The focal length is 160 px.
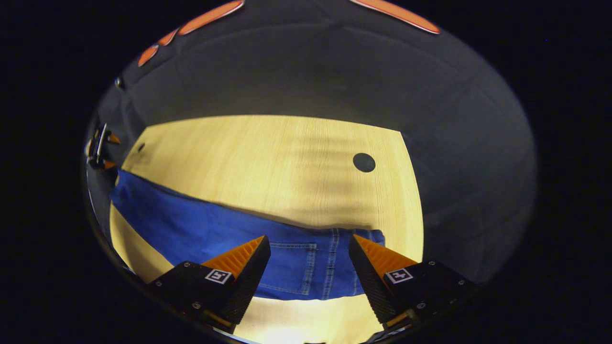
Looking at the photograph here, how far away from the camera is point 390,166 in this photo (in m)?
0.323

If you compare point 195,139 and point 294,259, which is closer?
point 294,259

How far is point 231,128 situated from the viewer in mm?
371

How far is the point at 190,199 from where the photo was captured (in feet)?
0.862

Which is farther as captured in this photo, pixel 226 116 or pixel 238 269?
pixel 226 116

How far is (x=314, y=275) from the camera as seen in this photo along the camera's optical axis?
196mm

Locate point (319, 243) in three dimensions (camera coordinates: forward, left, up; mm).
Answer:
(225, -20, -124)

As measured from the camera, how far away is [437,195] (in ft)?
1.280

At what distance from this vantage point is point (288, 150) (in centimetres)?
33.4

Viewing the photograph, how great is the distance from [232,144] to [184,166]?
0.495 feet

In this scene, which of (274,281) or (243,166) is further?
(243,166)

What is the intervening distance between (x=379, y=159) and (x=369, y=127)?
12.4 cm

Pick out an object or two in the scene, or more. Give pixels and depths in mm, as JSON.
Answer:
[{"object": "jeans", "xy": [201, 229], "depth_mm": 227}, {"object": "back pocket", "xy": [299, 267], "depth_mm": 204}]

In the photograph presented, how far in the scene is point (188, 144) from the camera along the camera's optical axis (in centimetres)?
34.5

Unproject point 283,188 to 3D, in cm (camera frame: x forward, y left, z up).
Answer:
(28.6, 4.3, -2.6)

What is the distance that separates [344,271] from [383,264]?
0.152 m

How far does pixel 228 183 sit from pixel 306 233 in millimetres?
191

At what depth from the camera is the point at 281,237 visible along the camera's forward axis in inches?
9.17
